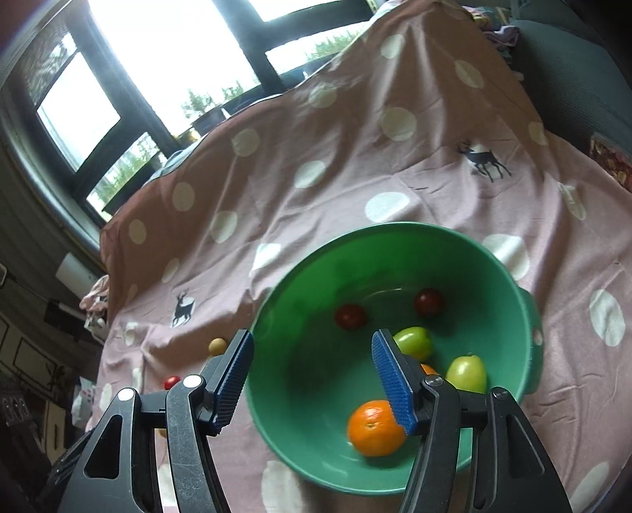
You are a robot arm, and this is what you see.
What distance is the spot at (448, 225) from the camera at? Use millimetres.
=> 262 mm
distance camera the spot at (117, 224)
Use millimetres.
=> 519 mm
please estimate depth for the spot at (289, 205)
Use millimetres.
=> 414 mm
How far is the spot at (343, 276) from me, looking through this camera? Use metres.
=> 0.239 m
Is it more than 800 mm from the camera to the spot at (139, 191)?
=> nope
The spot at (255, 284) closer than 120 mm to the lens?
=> nope
